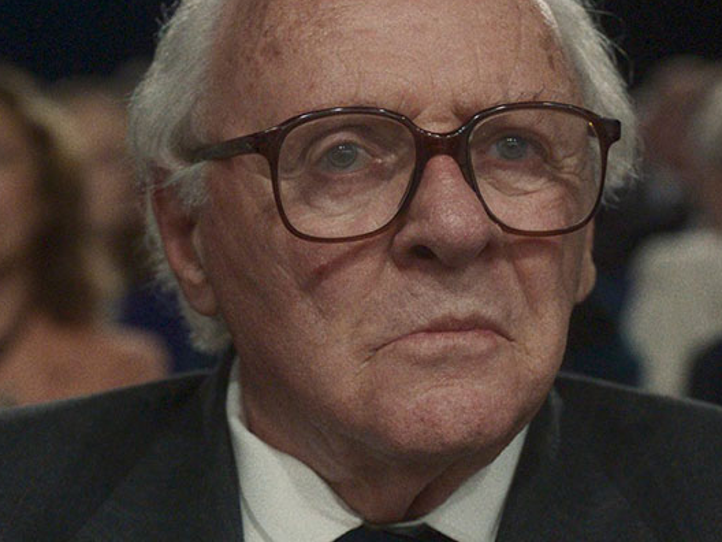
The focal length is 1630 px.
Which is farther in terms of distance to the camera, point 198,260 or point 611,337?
point 611,337

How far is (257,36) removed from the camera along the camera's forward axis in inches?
61.5

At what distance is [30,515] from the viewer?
166 centimetres

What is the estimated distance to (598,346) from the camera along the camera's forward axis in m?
2.86

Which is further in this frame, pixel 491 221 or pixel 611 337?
pixel 611 337

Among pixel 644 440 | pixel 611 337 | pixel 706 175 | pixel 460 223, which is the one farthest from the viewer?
pixel 706 175

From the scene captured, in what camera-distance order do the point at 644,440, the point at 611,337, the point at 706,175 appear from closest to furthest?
the point at 644,440, the point at 611,337, the point at 706,175

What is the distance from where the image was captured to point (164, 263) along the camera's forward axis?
1851 millimetres

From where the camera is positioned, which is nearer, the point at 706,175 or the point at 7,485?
the point at 7,485

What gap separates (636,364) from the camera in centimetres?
305

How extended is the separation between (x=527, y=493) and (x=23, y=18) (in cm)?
706

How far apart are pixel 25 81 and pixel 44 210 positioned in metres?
0.35

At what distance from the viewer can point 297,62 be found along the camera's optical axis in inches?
59.9

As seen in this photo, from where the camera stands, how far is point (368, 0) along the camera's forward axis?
59.8 inches

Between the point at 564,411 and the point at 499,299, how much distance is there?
12.7 inches

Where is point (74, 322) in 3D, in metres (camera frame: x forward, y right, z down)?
(4.02, -0.70, 0.13)

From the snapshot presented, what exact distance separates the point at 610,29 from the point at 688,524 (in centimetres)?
70

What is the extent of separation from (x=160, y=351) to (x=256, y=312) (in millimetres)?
2843

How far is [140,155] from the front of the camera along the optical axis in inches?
69.8

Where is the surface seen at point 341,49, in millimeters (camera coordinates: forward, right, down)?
(1506, -18, -204)

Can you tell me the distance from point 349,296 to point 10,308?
105 inches

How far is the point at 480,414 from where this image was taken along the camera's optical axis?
147 cm

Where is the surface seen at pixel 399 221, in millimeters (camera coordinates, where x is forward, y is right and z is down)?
(1483, 36, -45)
